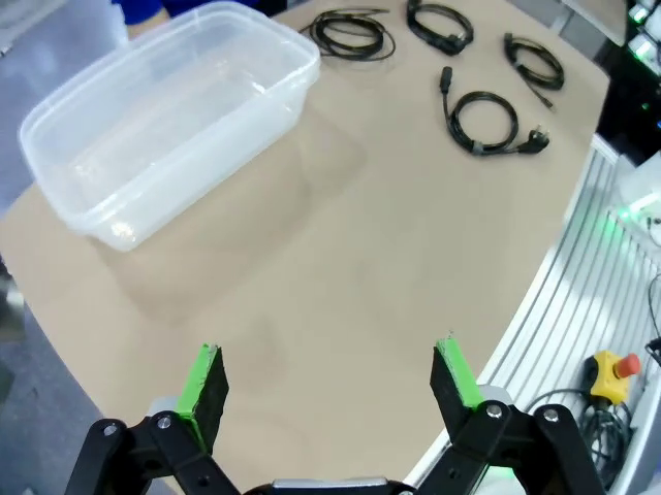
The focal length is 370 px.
Question: I need to know: is the bin at (165,113) over 0.8 meters from the camera? Write 1 for yes and 0 for no.
Answer: 0

Question: How far from the camera would you say the point at (532,107) is? Use m.
Answer: Approximately 0.575 meters

Question: Find the depth of the point at (362,389). Use m.
Answer: Approximately 0.364 meters

Question: What depth would a depth sensor at the camera report for the point at (542,218)? Use m.
Answer: Approximately 0.479 meters

Question: depth of the point at (169,186)
Use m.
Answer: Approximately 0.338 meters

Question: Who's closer to the camera, the point at (201,287) or the point at (452,163)?
Answer: The point at (201,287)

Question: What is the true 3D distance from the bin at (165,113) to the point at (169,186)? Use m.
Answer: Approximately 0.188 meters

Question: please estimate depth for the point at (296,140)
Use m.
Answer: Approximately 0.475 meters

